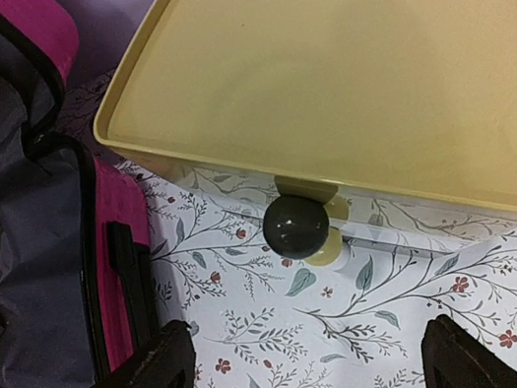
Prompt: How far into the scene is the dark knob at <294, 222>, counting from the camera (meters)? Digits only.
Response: 0.131

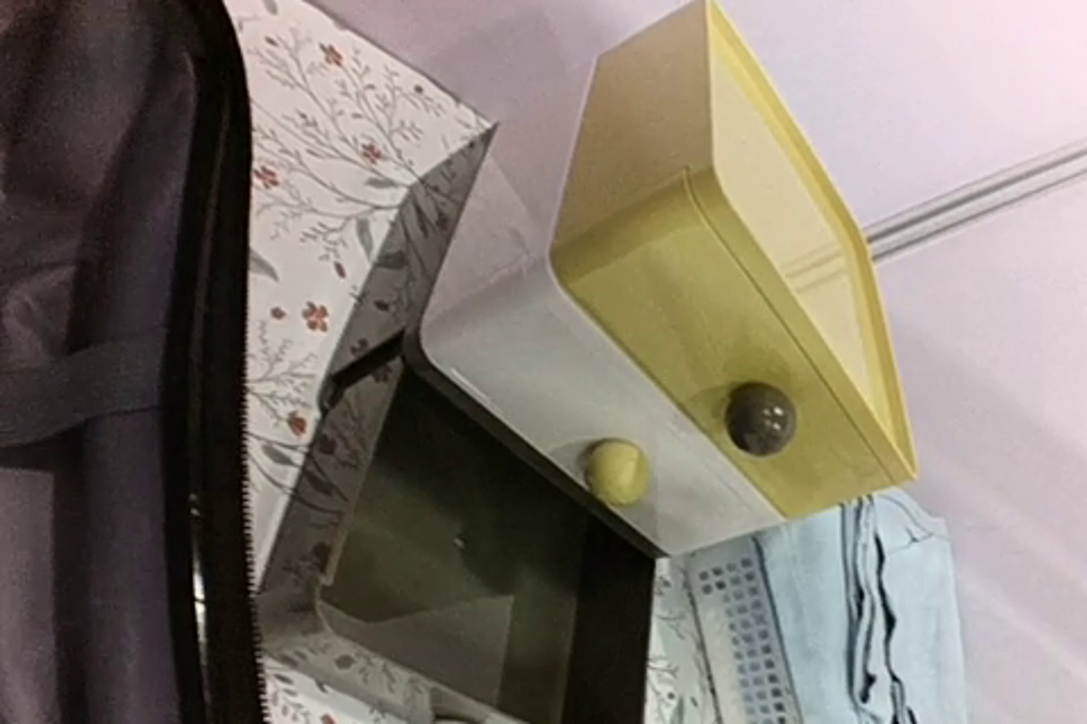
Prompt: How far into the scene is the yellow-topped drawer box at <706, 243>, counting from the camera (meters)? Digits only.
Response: 0.257

